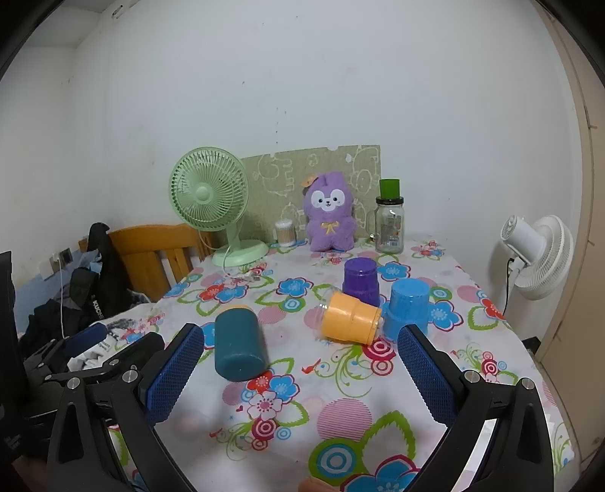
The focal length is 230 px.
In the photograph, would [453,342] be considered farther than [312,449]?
Yes

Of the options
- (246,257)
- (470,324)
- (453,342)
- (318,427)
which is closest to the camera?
(318,427)

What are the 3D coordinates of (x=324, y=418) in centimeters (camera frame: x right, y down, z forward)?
(2.4, 18.3, 20.0)

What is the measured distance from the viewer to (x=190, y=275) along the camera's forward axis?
59.6 centimetres

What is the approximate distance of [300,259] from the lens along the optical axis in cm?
61.2

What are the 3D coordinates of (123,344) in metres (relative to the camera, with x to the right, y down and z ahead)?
(-0.349, 0.184, 0.323)

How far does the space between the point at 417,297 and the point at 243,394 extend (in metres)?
0.247

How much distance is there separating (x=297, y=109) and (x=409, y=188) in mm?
411

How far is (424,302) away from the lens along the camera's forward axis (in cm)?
26.1

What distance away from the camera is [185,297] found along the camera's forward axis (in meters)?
0.483

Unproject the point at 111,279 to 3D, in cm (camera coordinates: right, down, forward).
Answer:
(-82.1, 13.0, 74.9)

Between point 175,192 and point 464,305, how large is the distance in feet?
2.278

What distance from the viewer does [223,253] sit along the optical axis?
66.3cm

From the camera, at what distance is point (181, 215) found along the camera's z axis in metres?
0.559

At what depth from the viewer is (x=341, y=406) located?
212 millimetres

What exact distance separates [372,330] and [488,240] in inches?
27.66

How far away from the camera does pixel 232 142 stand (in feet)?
2.197

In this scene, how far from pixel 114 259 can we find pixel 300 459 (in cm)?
105.6

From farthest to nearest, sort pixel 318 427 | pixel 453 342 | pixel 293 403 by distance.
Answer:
pixel 453 342 > pixel 293 403 > pixel 318 427

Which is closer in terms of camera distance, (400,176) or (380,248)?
(380,248)

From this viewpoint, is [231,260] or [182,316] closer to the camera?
[182,316]

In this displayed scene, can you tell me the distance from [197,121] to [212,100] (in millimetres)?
88

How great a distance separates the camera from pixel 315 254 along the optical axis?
2.069 ft
